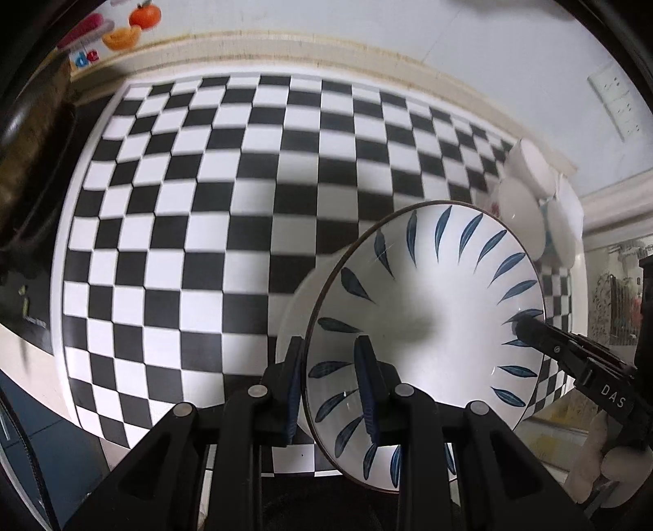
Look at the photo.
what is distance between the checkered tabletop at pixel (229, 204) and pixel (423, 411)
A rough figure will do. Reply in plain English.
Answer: The straight-line distance between the checkered tabletop at pixel (229, 204) and pixel (423, 411) is 10 inches.
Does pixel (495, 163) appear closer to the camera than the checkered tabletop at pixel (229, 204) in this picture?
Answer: No.
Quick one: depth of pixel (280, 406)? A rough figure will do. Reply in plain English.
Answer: From the lens, pixel (280, 406) is about 3 inches away.
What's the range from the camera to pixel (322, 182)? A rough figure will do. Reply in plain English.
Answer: Seen from the camera, pixel (322, 182) lies at a depth of 10 inches.
